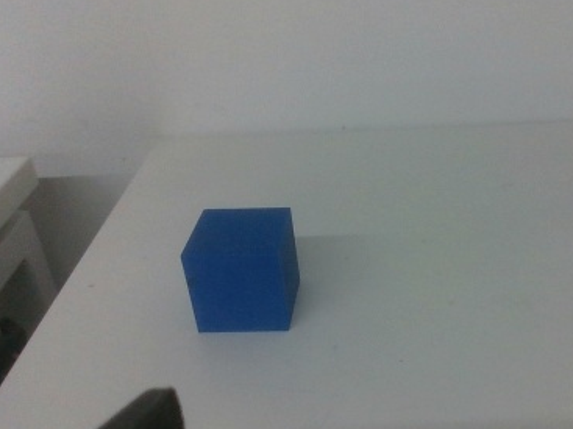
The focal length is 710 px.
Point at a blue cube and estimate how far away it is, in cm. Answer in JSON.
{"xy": [239, 251], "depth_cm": 36.5}
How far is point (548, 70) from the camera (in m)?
0.604
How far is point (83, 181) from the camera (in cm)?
65.7
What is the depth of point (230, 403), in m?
0.346
